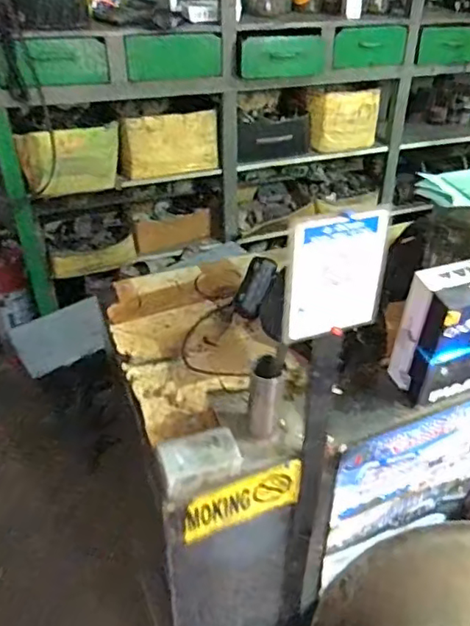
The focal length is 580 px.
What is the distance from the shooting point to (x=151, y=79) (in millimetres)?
1698

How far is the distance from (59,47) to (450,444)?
4.251ft

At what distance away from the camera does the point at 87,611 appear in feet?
5.206

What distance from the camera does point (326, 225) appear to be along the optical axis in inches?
22.67

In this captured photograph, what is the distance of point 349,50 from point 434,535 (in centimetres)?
145.7

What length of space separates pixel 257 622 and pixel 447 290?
0.731m

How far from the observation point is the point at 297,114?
1.966 metres

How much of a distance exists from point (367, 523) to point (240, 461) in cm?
39.7

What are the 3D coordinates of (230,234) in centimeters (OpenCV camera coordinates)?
(-0.5, -28.9, 209.2)

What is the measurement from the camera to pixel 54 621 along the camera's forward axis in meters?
1.593

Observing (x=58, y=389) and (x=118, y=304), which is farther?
(x=58, y=389)

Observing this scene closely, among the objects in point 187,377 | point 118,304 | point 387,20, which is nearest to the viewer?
point 187,377

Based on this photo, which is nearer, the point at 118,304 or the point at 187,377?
the point at 187,377

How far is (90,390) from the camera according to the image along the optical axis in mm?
1863

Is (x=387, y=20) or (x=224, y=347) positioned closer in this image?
(x=224, y=347)

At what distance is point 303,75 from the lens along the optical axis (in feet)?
5.922

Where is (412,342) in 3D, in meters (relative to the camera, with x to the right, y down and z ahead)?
(0.274, 0.043, 0.863)

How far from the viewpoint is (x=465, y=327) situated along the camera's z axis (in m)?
0.802

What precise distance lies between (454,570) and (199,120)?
54.22 inches

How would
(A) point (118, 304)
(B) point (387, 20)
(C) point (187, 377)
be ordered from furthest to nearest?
(B) point (387, 20), (A) point (118, 304), (C) point (187, 377)

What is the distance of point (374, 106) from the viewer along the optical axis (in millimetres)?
1989

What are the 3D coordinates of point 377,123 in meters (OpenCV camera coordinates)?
(0.529, -0.700, 2.037)

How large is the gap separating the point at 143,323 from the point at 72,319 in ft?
2.383
